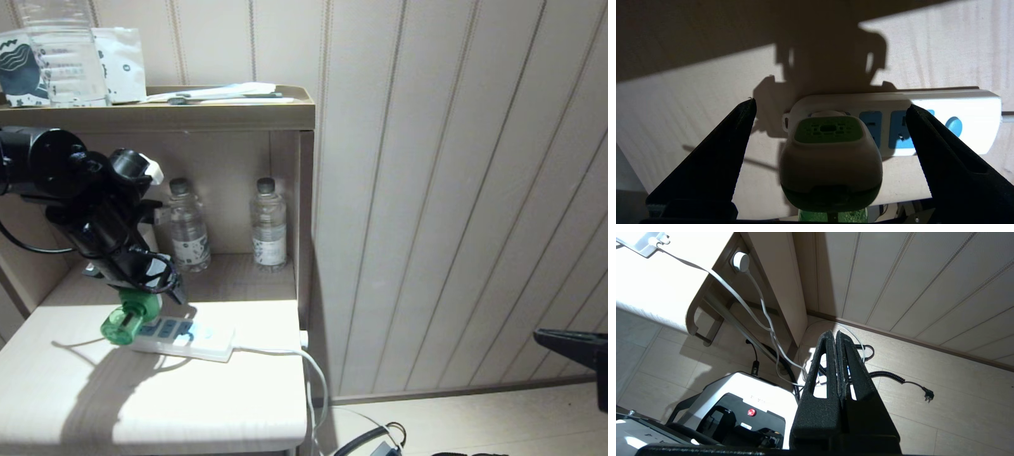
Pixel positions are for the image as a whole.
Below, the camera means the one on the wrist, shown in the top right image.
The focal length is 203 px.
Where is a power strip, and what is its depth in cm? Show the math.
Location: (957, 124)
Edge pixels: (891, 92), (892, 155)
Size in the image = √((892 - 891)² + (155 - 92)²) = 63 px
Real size ≈ 5.5 cm
Distance = focal length × real size / size in the image = 203 × 5.5 / 63 = 17.7 cm
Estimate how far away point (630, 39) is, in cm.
17.4
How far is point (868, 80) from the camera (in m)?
0.180
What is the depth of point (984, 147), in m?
0.171
